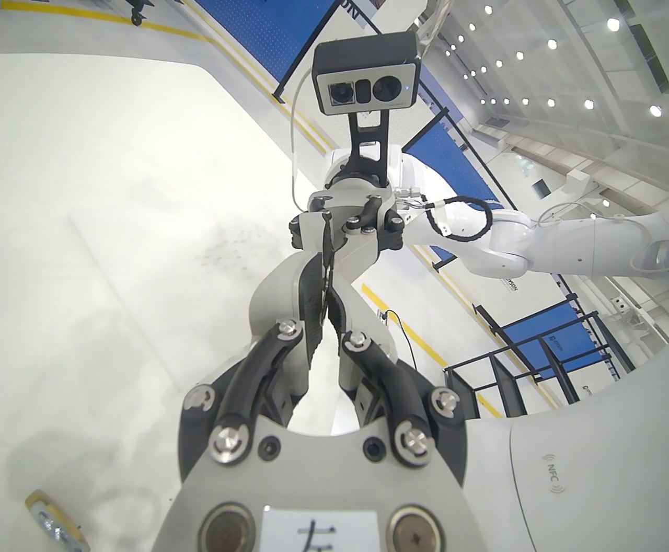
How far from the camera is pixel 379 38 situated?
0.480ft

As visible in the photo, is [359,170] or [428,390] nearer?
[428,390]

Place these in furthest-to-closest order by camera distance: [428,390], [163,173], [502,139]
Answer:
[502,139]
[163,173]
[428,390]

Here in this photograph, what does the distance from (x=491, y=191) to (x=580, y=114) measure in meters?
3.573

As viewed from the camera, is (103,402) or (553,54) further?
(553,54)

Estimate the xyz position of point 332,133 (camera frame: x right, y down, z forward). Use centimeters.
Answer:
(8.2, -161.8, 279.3)

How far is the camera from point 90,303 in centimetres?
19.9

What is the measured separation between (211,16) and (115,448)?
3.618 meters

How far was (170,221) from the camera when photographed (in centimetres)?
29.1

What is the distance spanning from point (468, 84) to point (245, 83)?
5.171 m

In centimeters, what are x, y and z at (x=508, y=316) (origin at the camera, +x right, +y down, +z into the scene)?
(270.7, 59.0, 359.5)

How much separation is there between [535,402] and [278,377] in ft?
15.380

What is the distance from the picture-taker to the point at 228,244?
334mm

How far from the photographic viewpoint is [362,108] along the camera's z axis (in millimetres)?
170

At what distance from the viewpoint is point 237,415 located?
65mm

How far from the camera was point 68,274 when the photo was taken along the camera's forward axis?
0.197m

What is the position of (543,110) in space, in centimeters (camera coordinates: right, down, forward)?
(441.6, -336.6, 465.8)

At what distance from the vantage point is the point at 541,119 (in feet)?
16.080

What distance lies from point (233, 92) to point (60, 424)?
256.3 cm

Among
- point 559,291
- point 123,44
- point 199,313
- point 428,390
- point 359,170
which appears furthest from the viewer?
point 559,291

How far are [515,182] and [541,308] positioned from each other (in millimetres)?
2937

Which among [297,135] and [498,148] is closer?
[297,135]

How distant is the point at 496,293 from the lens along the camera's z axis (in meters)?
3.487
